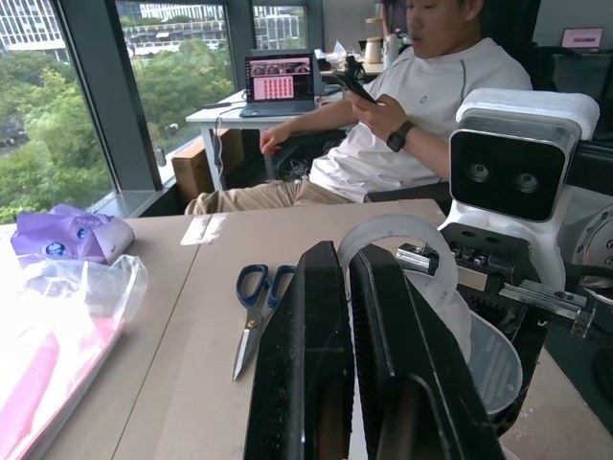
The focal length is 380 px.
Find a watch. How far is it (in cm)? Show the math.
Position in the image: (397, 139)
Edge pixels: (391, 150), (407, 120)
Span in pixels = sqrt((407 - 391)^2 + (150 - 120)^2) = 34 px
Physical span: about 7.2 cm
Depth = focal length * physical span / span in pixels = 380 * 7.2 / 34 = 80.5 cm
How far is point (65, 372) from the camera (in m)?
0.352
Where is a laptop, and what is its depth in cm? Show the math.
Position in the image: (280, 80)
Edge pixels: (247, 86), (312, 84)
Span in pixels = sqrt((312 - 247)^2 + (86 - 84)^2) = 65 px
Physical span: about 24.6 cm
Depth = focal length * physical span / span in pixels = 380 * 24.6 / 65 = 143.8 cm
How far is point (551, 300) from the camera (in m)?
0.148
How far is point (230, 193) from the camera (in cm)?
108.1
